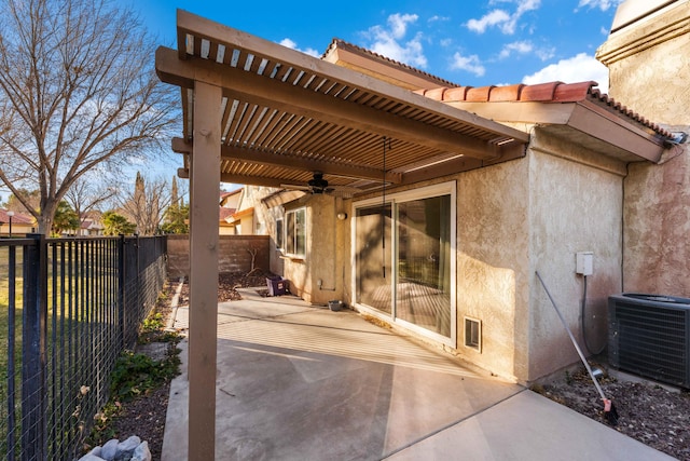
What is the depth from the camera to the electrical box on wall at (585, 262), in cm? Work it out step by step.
Edge pixels: (584, 251), (584, 276)
Actual span across the line of sight ≈ 32.6 cm
Span in pixels = 276 - 251 = 25 px
Focal length ≈ 310 px
Depth = focal length * actual span / span in pixels = 310 * 32.6 / 25 = 404.2 cm
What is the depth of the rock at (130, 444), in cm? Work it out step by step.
Edge pixels: (118, 444), (139, 444)
Actual span across the line of sight ≈ 15.9 cm
Span in pixels = 139 - 118 = 21 px
Depth = focal length * actual span / span in pixels = 310 * 15.9 / 21 = 234.7 cm
